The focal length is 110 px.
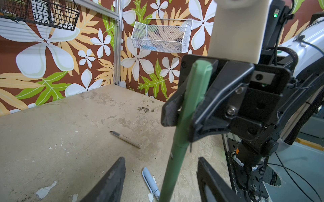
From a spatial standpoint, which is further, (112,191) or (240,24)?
(240,24)

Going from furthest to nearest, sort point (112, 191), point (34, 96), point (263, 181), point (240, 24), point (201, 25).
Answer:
point (201, 25), point (34, 96), point (263, 181), point (240, 24), point (112, 191)

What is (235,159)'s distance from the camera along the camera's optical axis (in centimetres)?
36.7

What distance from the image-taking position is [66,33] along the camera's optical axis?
485 mm

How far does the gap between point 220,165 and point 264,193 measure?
10.9cm

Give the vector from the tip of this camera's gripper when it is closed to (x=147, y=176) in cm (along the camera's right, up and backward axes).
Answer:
(-3.3, -12.1, -17.9)

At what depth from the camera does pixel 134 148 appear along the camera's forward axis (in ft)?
1.153

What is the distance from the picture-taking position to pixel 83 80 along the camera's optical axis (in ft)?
2.029

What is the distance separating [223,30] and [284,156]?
61.2 cm

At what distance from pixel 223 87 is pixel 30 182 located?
37.8 centimetres

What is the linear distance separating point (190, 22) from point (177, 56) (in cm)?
16.3

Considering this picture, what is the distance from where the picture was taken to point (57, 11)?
0.420 m

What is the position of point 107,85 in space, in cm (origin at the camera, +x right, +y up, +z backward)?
(-35.0, 8.5, -73.2)

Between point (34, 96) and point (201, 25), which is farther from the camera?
point (201, 25)

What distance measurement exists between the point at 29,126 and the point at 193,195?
0.502 meters

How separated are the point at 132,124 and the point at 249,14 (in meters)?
0.429

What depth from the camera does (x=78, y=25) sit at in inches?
20.33

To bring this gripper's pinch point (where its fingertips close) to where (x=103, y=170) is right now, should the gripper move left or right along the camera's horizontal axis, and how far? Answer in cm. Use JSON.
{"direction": "left", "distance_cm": 13.9}

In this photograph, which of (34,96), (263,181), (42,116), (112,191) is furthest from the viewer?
(34,96)

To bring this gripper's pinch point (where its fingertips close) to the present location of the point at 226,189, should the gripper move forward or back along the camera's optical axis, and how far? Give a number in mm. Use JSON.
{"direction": "back", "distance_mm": 32}

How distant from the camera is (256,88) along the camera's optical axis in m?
0.110

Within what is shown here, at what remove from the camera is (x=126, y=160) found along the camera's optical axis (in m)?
0.309

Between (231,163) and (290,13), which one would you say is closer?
(290,13)

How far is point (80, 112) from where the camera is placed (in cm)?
44.9

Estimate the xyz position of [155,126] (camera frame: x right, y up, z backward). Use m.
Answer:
(-0.023, -0.101, -0.463)

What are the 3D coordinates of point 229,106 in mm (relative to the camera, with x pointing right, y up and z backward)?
(65, -6, -109)

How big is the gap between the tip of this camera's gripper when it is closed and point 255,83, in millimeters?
115
